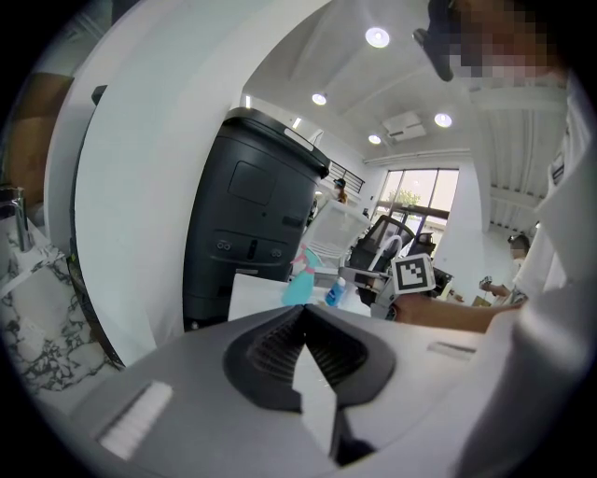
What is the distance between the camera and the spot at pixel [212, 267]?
Estimated at 48.6 cm.
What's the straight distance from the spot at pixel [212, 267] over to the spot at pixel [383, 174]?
About 738.7 cm, straight-line.
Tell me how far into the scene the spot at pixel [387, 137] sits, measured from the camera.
I'd estimate 441.0 cm.
